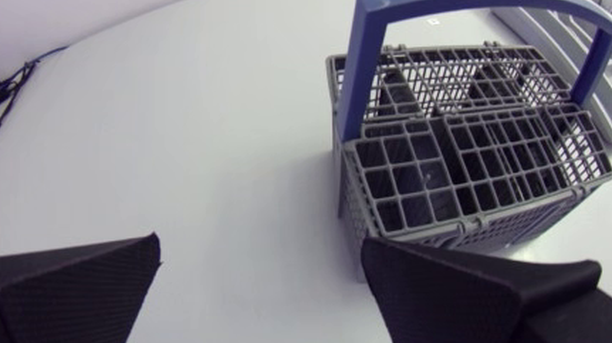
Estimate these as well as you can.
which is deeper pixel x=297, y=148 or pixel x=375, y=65 Pixel x=297, y=148.
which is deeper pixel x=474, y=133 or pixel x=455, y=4 Pixel x=474, y=133.
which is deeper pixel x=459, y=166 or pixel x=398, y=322 Pixel x=459, y=166.
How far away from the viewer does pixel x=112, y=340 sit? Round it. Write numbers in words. Seven centimetres.
